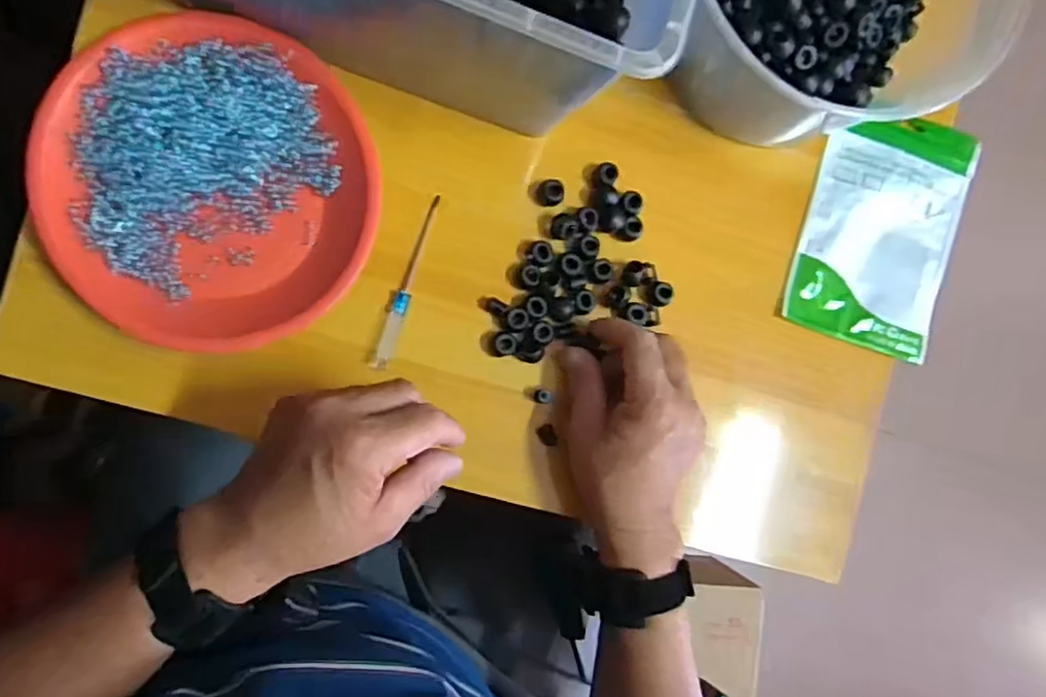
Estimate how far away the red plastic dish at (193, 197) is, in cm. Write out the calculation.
Edge pixels: (25, 181), (381, 181)
Real size: about 22.6 cm
Apparent size = 381 - 25 = 356 px
Focal length: about 650 px
Depth = focal length * real size / apparent size = 650 * 22.6 / 356 = 41.3 cm
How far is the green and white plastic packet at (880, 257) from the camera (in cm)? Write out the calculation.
Edge pixels: (909, 120), (849, 343)
Real size: about 17.4 cm
Apparent size = sqrt((909 - 849)^2 + (343 - 120)^2) = 231 px
Depth = focal length * real size / apparent size = 650 * 17.4 / 231 = 49.0 cm
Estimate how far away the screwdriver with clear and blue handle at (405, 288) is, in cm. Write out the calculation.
Edge pixels: (435, 196), (377, 369)
Real size: about 12.2 cm
Apparent size = sqrt((435 - 377)^2 + (369 - 196)^2) = 182 px
Depth = focal length * real size / apparent size = 650 * 12.2 / 182 = 43.6 cm
